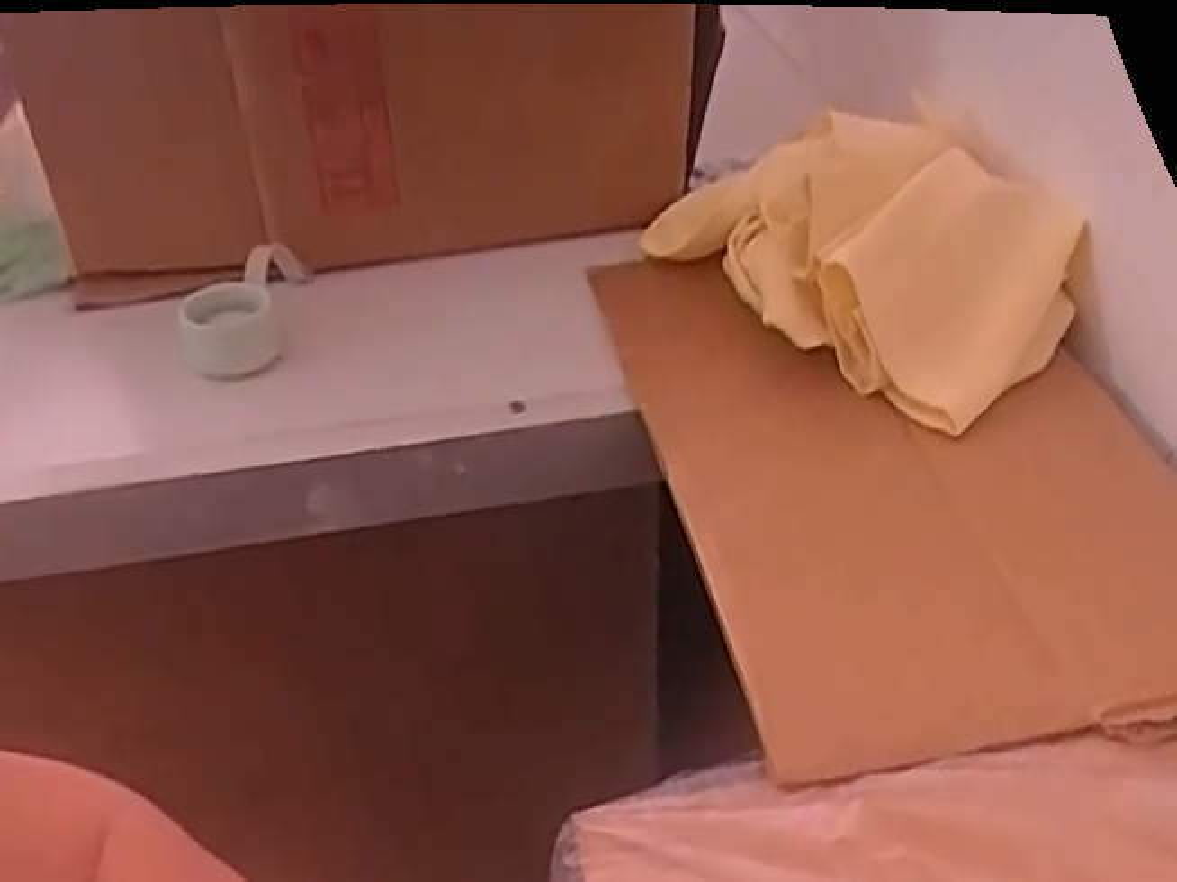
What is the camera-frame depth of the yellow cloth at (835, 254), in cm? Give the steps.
Edges: (734, 172), (1040, 371)
True size parallel to the image plane ~ 19.0 cm
Apparent size = sqrt((1040 - 734)**2 + (371 - 172)**2) = 365 px
Focal length ~ 1140 px
Depth = focal length * true size / apparent size = 1140 * 19.0 / 365 = 59.3 cm
